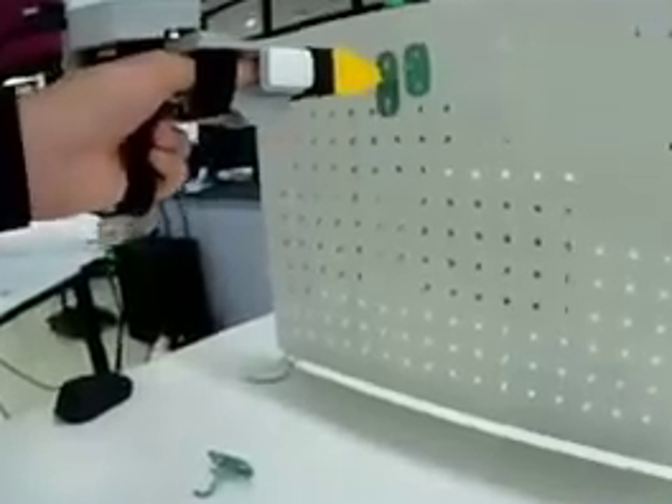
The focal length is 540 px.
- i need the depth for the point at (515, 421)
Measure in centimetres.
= 43.3
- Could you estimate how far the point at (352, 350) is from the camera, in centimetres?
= 55.3
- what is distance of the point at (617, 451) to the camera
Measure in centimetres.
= 37.1
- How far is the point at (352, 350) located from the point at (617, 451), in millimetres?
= 284
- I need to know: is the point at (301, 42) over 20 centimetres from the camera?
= Yes
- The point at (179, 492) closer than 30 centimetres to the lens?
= No
